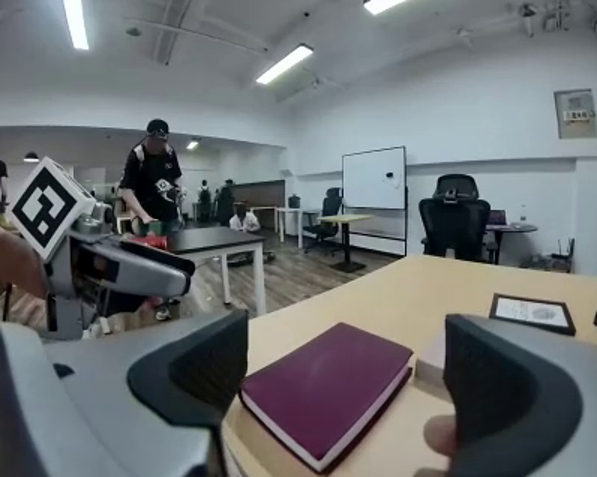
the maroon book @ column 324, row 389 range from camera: 0.9 feet.
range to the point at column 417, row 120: 8.3 feet.
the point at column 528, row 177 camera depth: 5.4 feet.
